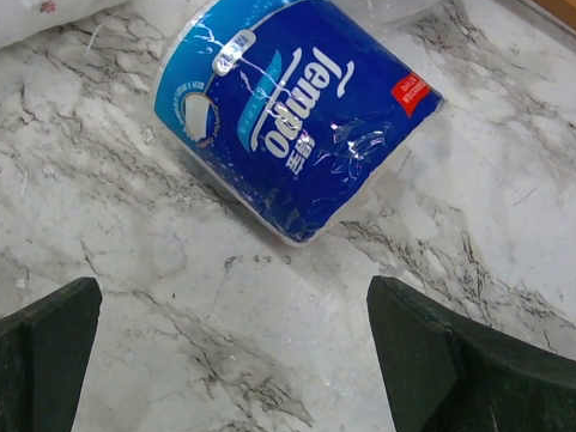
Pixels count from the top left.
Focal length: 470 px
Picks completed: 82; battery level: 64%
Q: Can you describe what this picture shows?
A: A blue Tempo-branded roll in plastic wrapping lies on a white and grey marble-patterned surface, with two dark gripper fingers at the bottom of the view.
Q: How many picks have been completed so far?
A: 82 picks have been completed.
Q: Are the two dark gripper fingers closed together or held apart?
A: The gripper fingers are held apart.
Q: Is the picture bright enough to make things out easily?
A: Yes, the scene is lit well enough to see things clearly.
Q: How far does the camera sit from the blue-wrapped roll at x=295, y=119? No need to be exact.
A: ~21 centimeters
